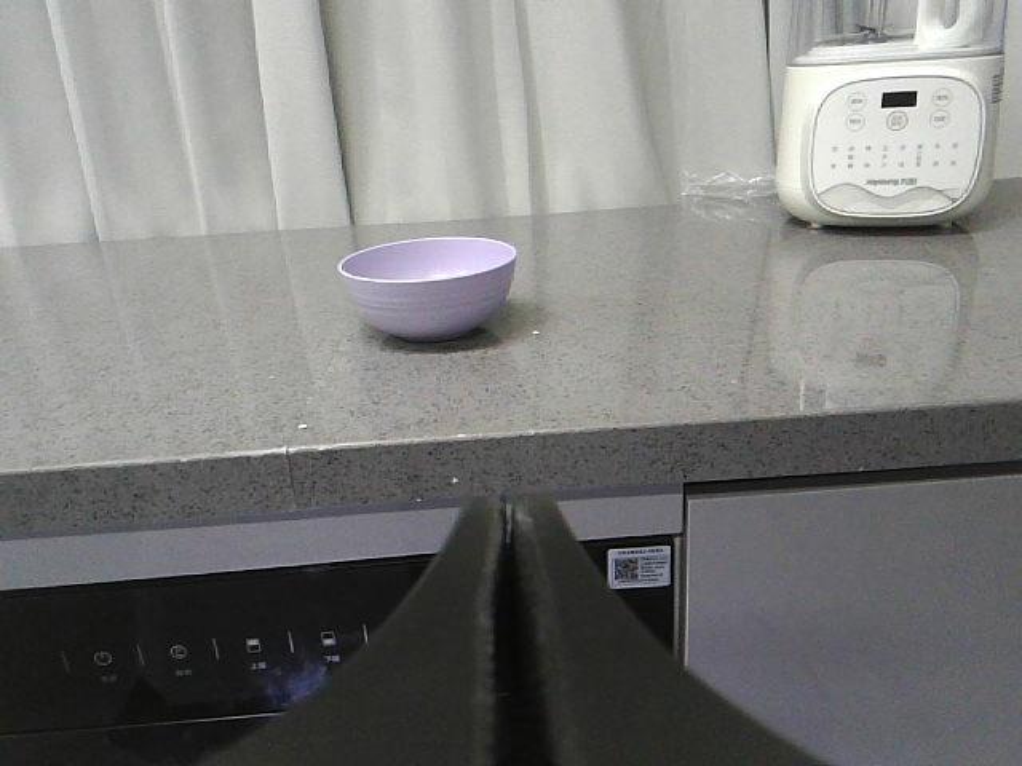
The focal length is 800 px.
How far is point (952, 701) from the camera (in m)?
0.545
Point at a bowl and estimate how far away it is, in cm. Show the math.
Location: (435, 288)
Edges: (350, 295), (510, 283)
Size in pixels = √((510 - 350)² + (295 - 283)²) = 160 px
Actual size ≈ 11.4 cm
Depth = focal length · actual size / size in pixels = 800 · 11.4 / 160 = 57.0 cm
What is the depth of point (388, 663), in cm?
7.4
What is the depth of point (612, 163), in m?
1.039
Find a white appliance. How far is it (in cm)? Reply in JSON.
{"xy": [891, 80], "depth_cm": 75.4}
